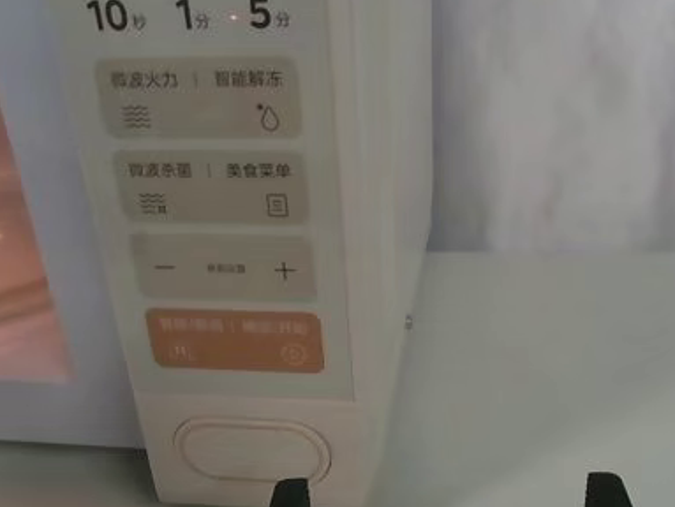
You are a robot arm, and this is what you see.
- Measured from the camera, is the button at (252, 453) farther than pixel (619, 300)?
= no
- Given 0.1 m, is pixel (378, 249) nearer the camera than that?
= no
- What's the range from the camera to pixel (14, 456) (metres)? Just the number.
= 0.32
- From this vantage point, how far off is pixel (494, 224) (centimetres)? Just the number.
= 56
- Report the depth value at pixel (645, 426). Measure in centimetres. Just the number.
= 30
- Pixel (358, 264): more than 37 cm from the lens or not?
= no
